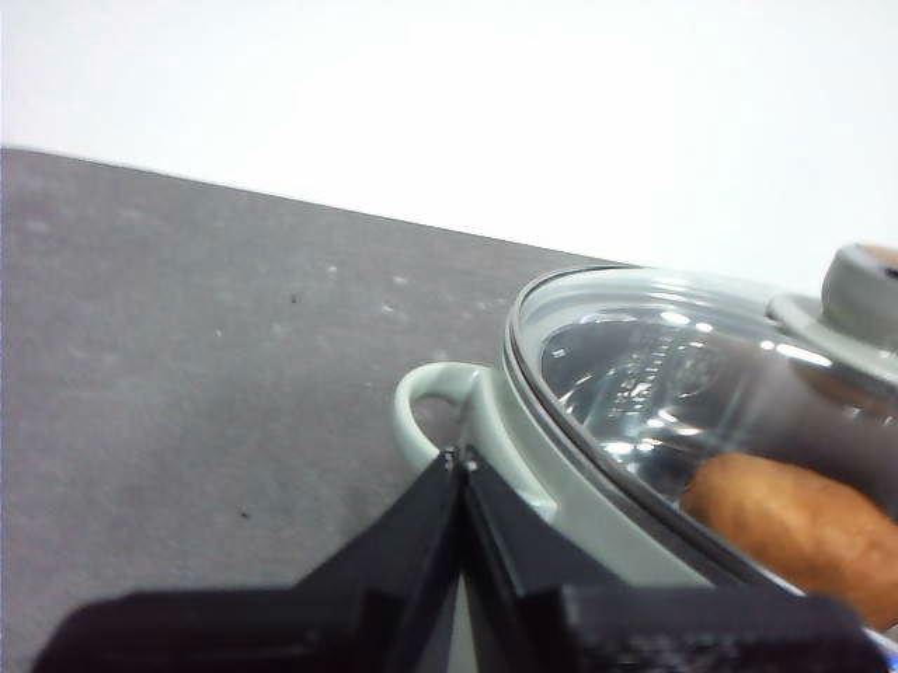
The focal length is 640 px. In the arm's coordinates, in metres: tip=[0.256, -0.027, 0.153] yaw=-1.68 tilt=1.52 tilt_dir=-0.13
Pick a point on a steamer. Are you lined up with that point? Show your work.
Steamer: at (561, 491)
Going straight down, the gripper lands: below the image
Gap right in the image ≈ 0.032 m
Gap up in the image ≈ 0.026 m
Image right, in the arm's axes = (cos(yaw), sin(yaw)) = (cos(-1.68), sin(-1.68)) = (-0.109, -0.994)
Image up, in the arm's axes = (-sin(yaw), cos(yaw)) = (0.994, -0.109)
Move = gap right × image right + gap up × image up = 0.032 × (-0.109, -0.994) + 0.026 × (0.994, -0.109) = (0.022, -0.035) m
New position = tip + move = (0.256, -0.027) + (0.022, -0.035) = (0.278, -0.062) m
Distance to move = √(0.022² + (-0.035)²) = 0.041 m
Lined up (within 0.02 m)? 0.041 ≥ 0.02, so no
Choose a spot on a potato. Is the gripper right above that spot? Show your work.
Potato: at (800, 526)
Going straight down, the gripper lands: below the image
Gap right in the image ≈ 0.141 m
Gap up in the image ≈ 0.077 m
Image right, in the arm's axes = (cos(yaw), sin(yaw)) = (cos(-1.68), sin(-1.68)) = (-0.109, -0.994)
Image up, in the arm's axes = (-sin(yaw), cos(yaw)) = (0.994, -0.109)
Move = gap right × image right + gap up × image up = 0.141 × (-0.109, -0.994) + 0.077 × (0.994, -0.109) = (0.061, -0.149) m
New position = tip + move = (0.256, -0.027) + (0.061, -0.149) = (0.317, -0.176) m
Distance to move = √(0.061² + (-0.149)²) = 0.161 m
Lined up (within 0.02 m)? 0.161 ≥ 0.02, so no
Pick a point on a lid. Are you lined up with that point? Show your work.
Lid: at (660, 380)
Going straight down, the gripper lands: below the image
Gap right in the image ≈ 0.117 m
Gap up in the image ≈ 0.175 m
Image right, in the arm's axes = (cos(yaw), sin(yaw)) = (cos(-1.68), sin(-1.68)) = (-0.109, -0.994)
Image up, in the arm's axes = (-sin(yaw), cos(yaw)) = (0.994, -0.109)
Move = gap right × image right + gap up × image up = 0.117 × (-0.109, -0.994) + 0.175 × (0.994, -0.109) = (0.161, -0.135) m
New position = tip + move = (0.256, -0.027) + (0.161, -0.135) = (0.417, -0.162) m
Distance to move = √(0.161² + (-0.135)²) = 0.210 m
Lined up (within 0.02 m)? 0.210 ≥ 0.02, so no
